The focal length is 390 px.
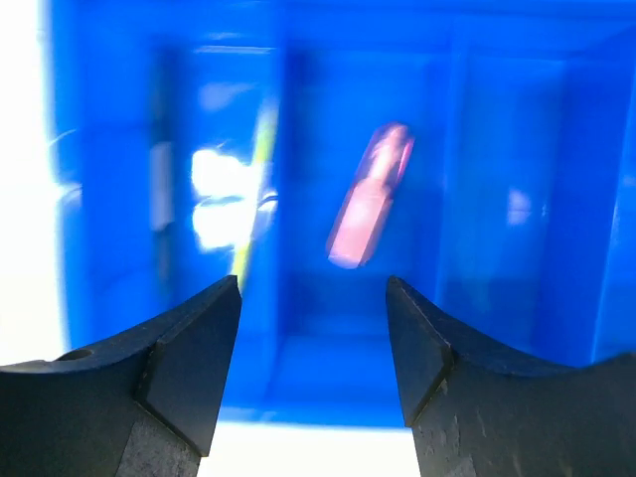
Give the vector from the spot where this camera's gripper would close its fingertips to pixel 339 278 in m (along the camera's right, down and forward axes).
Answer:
(0.014, 0.008, 0.099)

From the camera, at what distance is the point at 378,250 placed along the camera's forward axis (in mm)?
245

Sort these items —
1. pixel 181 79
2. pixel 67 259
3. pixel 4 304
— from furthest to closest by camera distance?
pixel 4 304 → pixel 181 79 → pixel 67 259

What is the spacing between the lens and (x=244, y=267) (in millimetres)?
249

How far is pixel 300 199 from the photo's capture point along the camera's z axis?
0.784ft

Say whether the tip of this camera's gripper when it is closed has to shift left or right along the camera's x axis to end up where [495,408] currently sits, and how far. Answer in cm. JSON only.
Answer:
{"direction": "right", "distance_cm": 2.9}

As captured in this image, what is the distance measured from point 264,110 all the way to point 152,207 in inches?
3.48

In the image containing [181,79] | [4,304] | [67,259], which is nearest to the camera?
[67,259]

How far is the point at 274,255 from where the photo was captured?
20.4cm

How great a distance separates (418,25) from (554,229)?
0.140 meters

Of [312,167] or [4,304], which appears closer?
[312,167]

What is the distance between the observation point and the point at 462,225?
0.240 meters

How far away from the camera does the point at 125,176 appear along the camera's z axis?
0.204 m

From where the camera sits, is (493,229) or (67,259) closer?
(67,259)

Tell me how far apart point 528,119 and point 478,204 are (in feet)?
0.185

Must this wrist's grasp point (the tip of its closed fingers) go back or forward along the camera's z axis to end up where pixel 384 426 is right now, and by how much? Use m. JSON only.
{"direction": "forward", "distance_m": 0.031}

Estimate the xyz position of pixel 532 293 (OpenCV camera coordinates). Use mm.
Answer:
(130, 37, 245)

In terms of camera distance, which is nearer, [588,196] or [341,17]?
[341,17]

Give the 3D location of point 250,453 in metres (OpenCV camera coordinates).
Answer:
(-0.054, 0.155, 0.275)

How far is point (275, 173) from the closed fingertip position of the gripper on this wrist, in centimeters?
8.4

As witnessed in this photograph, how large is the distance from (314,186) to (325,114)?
4.3 cm

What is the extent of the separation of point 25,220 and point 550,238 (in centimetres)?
33.0

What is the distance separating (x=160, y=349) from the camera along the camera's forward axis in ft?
0.266

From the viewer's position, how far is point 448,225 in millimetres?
240

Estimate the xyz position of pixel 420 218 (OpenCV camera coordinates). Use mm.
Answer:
(58, -11, 239)

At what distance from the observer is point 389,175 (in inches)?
9.11

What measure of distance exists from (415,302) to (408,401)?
2.7 cm
